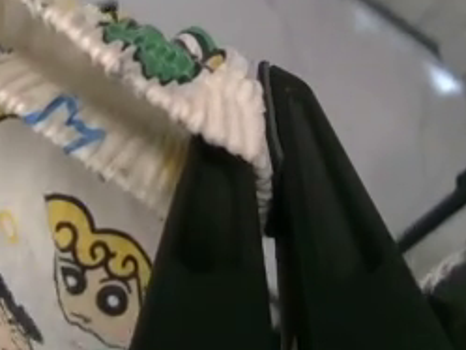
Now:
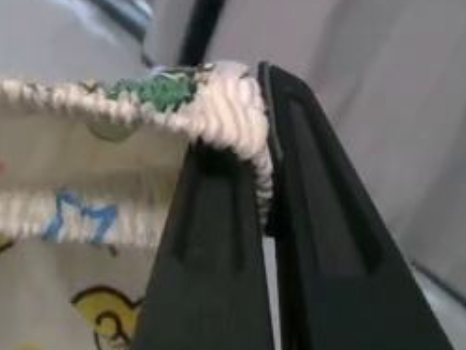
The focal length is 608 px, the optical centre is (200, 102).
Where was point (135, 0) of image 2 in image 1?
out of view
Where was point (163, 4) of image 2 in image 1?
out of view
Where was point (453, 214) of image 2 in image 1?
out of view
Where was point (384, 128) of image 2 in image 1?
out of view
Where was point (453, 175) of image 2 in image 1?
out of view
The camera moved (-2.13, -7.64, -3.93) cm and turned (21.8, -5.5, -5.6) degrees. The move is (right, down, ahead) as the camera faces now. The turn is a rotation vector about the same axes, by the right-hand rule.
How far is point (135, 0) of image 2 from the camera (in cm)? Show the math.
In image 1: out of view, so can't triangulate
Estimated depth ~ 207.1 cm
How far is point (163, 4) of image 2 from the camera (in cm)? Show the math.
In image 1: out of view, so can't triangulate
Estimated depth ~ 185.4 cm
